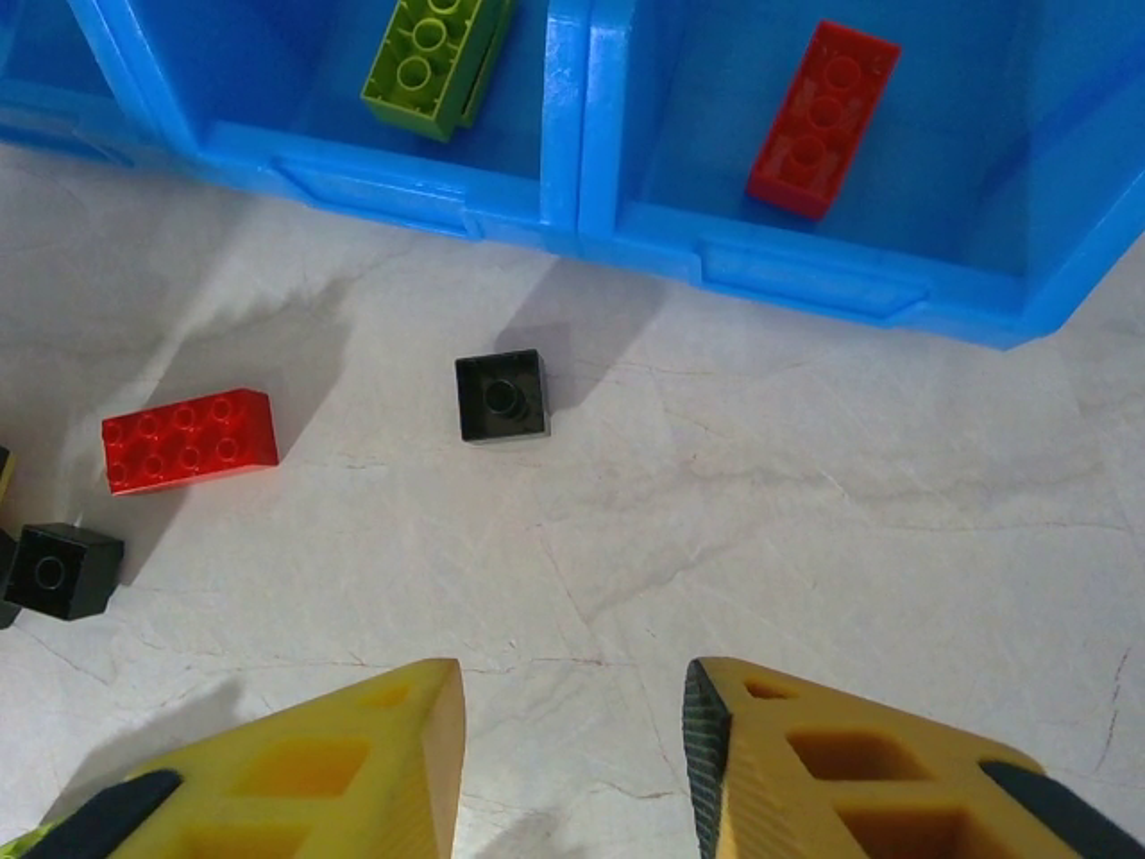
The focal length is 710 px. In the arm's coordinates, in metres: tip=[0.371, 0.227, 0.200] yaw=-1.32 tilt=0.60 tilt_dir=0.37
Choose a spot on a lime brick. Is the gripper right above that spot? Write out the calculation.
Lime brick: at (435, 54)
Spot straight below the gripper: (615, 584)
Offset right in the image ≈ -0.061 m
Offset up in the image ≈ 0.198 m
Image right, in the arm's axes = (cos(yaw), sin(yaw)) = (cos(-1.32), sin(-1.32)) = (0.248, -0.969)
Image up, in the arm's axes = (-sin(yaw), cos(yaw)) = (0.969, 0.248)
Move = offset right · image right + offset up · image up = -0.061 · (0.248, -0.969) + 0.198 · (0.969, 0.248) = (0.177, 0.108) m
Target = tip + move = (0.371, 0.227) + (0.177, 0.108) = (0.548, 0.335) m
Distance to move = √(0.177² + 0.108²) = 0.207 m
Lined up (within 0.02 m)? 0.207 ≥ 0.02, so no
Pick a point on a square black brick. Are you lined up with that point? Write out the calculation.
Square black brick: at (501, 394)
Spot straight below the gripper: (615, 584)
Offset right in the image ≈ -0.040 m
Offset up in the image ≈ 0.071 m
Image right, in the arm's axes = (cos(yaw), sin(yaw)) = (cos(-1.32), sin(-1.32)) = (0.248, -0.969)
Image up, in the arm's axes = (-sin(yaw), cos(yaw)) = (0.969, 0.248)
Move = offset right · image right + offset up · image up = -0.040 · (0.248, -0.969) + 0.071 · (0.969, 0.248) = (0.059, 0.056) m
Target = tip + move = (0.371, 0.227) + (0.059, 0.056) = (0.430, 0.283) m
Distance to move = √(0.059² + 0.056²) = 0.081 m
Lined up (within 0.02 m)? 0.081 ≥ 0.02, so no
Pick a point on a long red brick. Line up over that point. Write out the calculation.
Long red brick: at (823, 117)
Spot straight below the gripper: (615, 584)
Offset right in the image ≈ 0.083 m
Offset up in the image ≈ 0.171 m
Image right, in the arm's axes = (cos(yaw), sin(yaw)) = (cos(-1.32), sin(-1.32)) = (0.248, -0.969)
Image up, in the arm's axes = (-sin(yaw), cos(yaw)) = (0.969, 0.248)
Move = offset right · image right + offset up · image up = 0.083 · (0.248, -0.969) + 0.171 · (0.969, 0.248) = (0.186, -0.038) m
Target = tip + move = (0.371, 0.227) + (0.186, -0.038) = (0.557, 0.189) m
Distance to move = √(0.186² + (-0.038)²) = 0.190 m
Lined up to begin with (within 0.02 m)? 0.190 ≥ 0.02, so no
